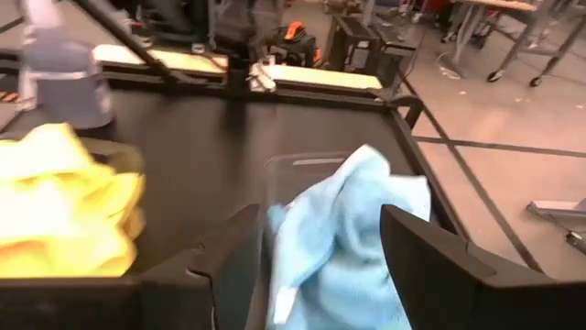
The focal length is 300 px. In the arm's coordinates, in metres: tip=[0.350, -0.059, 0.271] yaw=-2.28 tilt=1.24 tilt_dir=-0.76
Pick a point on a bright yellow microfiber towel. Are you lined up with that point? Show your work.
Bright yellow microfiber towel: pixel (71, 219)
Spot straight below the gripper: below the picture
Gap right in the picture ≈ -0.184 m
Gap up in the picture ≈ 0.091 m
Picture right, in the arm's axes = (cos(yaw), sin(yaw)) = (cos(-2.28), sin(-2.28)) = (-0.651, -0.759)
Picture up, in the arm's axes = (-sin(yaw), cos(yaw)) = (0.759, -0.651)
Move = gap right × picture right + gap up × picture up = -0.184 × (-0.651, -0.759) + 0.091 × (0.759, -0.651) = (0.189, 0.080) m
Target = tip + move = (0.350, -0.059) + (0.189, 0.080) = (0.539, 0.021) m
Length of the move = √(0.189² + 0.080²) = 0.205 m
Lined up (within 0.02 m)? 0.205 ≥ 0.02, so no
